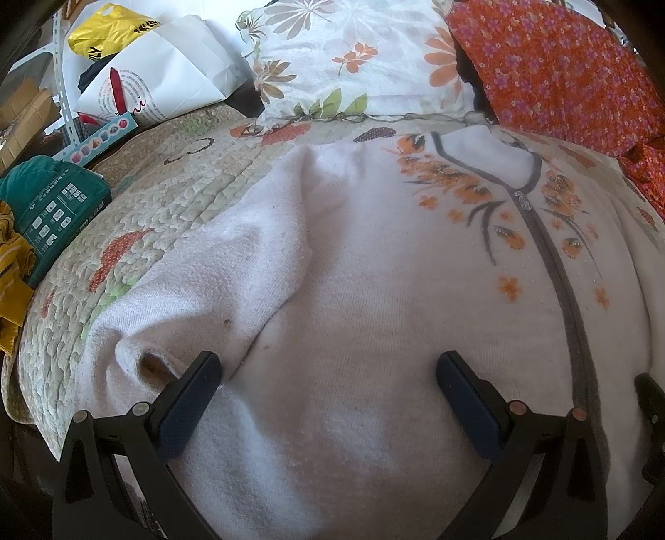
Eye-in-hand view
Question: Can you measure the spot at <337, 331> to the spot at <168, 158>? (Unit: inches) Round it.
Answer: Estimated: 19 in.

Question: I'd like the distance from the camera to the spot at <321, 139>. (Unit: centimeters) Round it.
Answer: 33 cm.

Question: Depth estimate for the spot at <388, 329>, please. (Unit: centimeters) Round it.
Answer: 11 cm.

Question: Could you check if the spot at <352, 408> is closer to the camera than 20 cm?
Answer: yes

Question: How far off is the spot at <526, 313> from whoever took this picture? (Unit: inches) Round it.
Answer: The camera is 4 in from the spot at <526, 313>.

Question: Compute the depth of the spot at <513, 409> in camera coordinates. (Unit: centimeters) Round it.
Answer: Close to 6 cm.

